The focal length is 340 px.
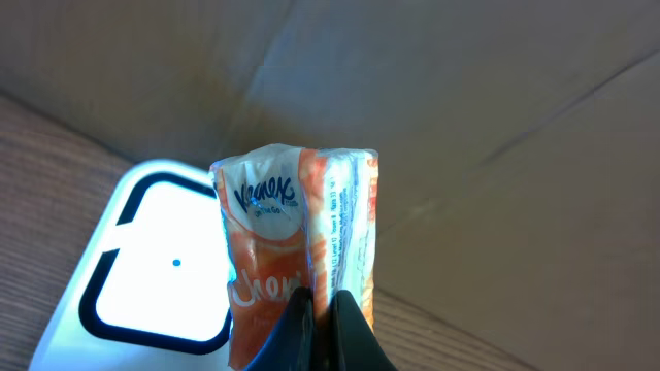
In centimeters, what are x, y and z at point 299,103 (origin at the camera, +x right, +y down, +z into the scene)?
(-1.8, -5.1, 21.3)

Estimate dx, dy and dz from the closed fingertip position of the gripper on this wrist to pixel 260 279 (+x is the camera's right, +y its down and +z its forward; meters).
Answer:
(-0.022, -0.003, 0.015)

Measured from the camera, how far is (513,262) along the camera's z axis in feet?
0.87

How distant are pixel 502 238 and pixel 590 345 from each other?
0.599 feet

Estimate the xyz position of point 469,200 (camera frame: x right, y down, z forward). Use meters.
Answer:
(0.099, 0.011, 0.232)

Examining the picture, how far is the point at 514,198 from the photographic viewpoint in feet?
0.73

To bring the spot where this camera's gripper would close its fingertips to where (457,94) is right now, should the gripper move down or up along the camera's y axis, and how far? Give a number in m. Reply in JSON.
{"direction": "up", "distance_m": 0.084}

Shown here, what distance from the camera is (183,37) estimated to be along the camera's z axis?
20.2cm

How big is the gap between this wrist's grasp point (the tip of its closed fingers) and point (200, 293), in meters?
0.11

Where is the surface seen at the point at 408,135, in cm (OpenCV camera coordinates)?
(5.1, -3.0, 20.8)

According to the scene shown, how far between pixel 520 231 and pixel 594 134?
0.287ft

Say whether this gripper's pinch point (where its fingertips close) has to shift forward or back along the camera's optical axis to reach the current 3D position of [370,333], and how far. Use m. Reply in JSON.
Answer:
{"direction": "back", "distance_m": 0.027}

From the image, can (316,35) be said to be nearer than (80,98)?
Yes

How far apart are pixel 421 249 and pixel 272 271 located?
203mm

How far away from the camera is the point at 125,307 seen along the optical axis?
0.531 ft

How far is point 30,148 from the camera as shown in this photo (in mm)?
239

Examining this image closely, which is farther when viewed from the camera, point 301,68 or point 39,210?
point 39,210

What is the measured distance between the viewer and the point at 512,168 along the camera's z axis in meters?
0.20

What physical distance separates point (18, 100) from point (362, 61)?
0.27m

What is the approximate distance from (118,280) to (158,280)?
0.02m

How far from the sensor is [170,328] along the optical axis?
167 millimetres

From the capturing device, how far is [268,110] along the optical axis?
223 mm

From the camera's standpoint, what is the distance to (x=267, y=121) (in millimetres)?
229

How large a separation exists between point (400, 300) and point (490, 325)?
0.10 m

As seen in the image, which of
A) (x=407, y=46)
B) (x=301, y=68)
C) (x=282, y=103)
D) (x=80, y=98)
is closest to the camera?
(x=407, y=46)

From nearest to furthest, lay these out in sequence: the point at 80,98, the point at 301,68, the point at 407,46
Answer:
the point at 407,46, the point at 301,68, the point at 80,98

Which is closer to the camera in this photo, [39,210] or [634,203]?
[634,203]
